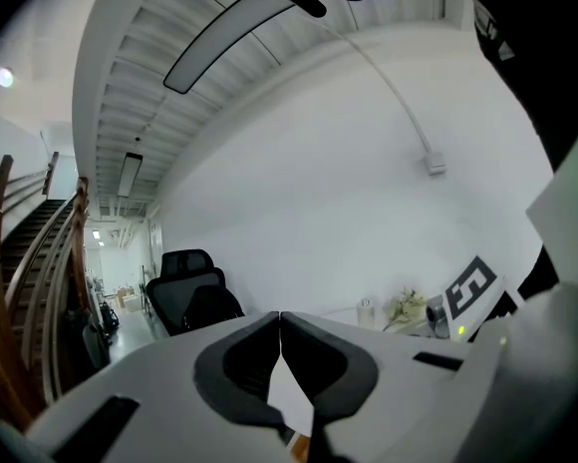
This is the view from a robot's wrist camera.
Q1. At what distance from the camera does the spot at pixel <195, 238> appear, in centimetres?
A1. 137.8 cm

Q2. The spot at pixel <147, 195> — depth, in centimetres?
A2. 218.2 cm

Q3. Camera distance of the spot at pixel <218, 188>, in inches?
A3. 46.7 in

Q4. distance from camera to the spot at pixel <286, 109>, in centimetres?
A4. 86.7 cm

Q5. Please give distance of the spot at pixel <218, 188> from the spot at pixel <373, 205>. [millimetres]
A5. 1146 mm

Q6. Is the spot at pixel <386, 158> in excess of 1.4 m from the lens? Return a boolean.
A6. false

